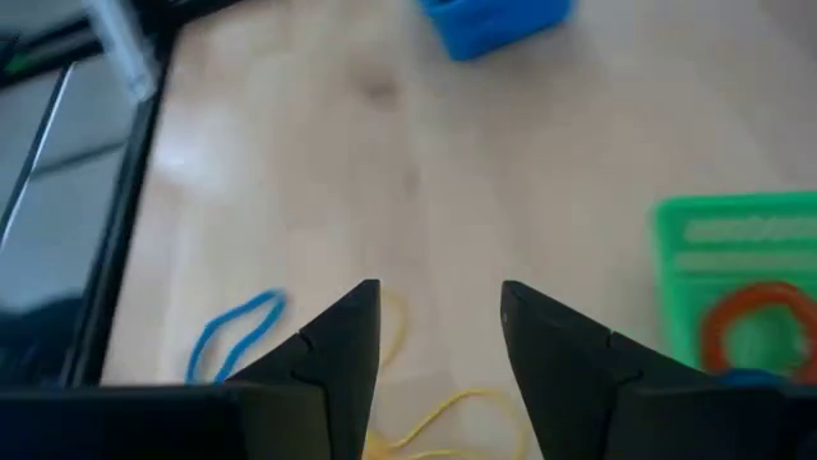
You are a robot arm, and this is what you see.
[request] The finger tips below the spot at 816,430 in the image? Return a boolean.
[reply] false
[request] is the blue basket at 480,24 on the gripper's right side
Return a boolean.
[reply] true
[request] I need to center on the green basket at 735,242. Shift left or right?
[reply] right
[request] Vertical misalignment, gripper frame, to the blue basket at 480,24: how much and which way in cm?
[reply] 8.5 cm up
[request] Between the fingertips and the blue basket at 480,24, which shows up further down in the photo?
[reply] the fingertips
